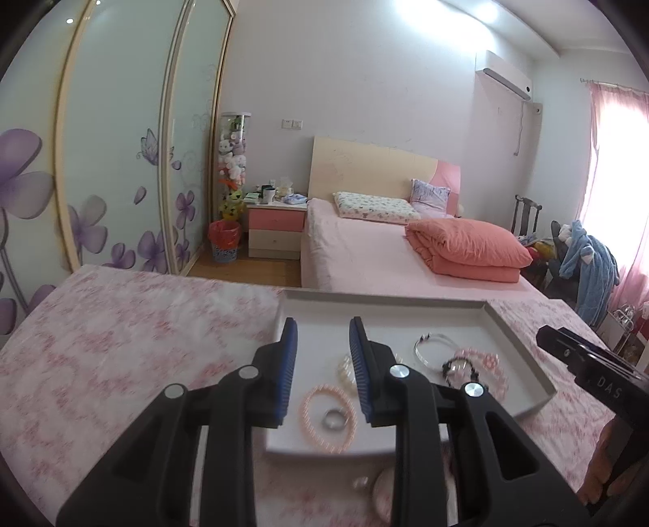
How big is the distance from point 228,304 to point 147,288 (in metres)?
0.142

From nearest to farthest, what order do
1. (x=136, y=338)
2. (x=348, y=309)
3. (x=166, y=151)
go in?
1. (x=136, y=338)
2. (x=348, y=309)
3. (x=166, y=151)

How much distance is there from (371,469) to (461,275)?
1224mm

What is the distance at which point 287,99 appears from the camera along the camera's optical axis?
177.1 centimetres

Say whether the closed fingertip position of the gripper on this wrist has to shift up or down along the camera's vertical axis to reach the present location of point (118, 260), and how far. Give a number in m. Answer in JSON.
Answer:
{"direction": "up", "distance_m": 0.055}

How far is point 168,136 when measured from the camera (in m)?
1.061

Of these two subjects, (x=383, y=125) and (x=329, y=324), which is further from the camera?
(x=383, y=125)

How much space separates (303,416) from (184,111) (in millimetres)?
1752

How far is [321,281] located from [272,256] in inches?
41.38

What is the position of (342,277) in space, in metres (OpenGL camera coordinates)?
(0.081, -0.053, -1.062)

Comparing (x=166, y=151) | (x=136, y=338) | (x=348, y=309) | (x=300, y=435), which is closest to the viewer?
(x=300, y=435)

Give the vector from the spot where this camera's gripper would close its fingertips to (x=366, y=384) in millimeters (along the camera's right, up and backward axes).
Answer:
(15, -6, 54)

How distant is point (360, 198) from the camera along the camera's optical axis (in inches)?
75.99

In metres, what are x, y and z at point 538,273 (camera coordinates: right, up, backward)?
(2.031, -0.080, -1.705)

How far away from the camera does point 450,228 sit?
3.955 feet

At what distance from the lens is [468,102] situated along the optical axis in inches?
72.39

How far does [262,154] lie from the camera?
1.968 m

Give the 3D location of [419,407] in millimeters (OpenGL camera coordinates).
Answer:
(28, -41, -59)

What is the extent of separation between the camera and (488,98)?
5.923ft

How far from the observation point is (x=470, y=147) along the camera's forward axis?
6.789ft

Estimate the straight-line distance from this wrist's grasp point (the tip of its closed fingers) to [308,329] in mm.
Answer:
173

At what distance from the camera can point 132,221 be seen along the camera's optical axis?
37.02 inches

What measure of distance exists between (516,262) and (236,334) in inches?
58.31

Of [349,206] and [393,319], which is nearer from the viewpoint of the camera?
[393,319]

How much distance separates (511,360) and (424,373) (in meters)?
0.152

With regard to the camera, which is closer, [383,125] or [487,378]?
[487,378]

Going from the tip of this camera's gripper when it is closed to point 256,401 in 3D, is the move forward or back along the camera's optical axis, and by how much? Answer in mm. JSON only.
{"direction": "back", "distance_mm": 62}
